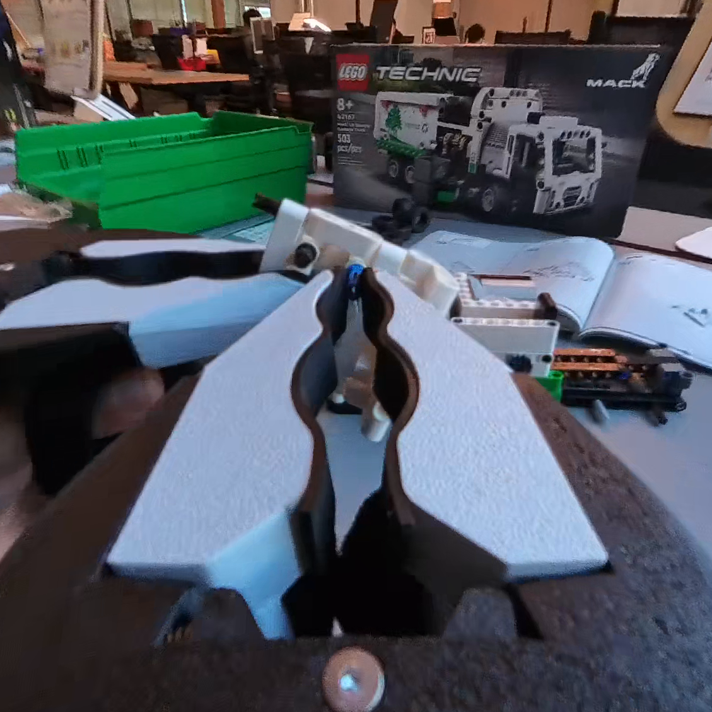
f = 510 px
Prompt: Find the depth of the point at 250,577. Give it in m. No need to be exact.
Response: 0.07 meters or so.

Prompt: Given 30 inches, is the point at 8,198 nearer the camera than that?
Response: yep

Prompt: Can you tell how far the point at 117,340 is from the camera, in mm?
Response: Approximately 136 millimeters.

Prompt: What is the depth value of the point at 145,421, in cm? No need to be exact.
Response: 9 centimeters.

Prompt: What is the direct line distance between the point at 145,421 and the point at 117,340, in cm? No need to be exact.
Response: Just about 6 centimeters.

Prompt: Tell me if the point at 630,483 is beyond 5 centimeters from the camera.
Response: yep

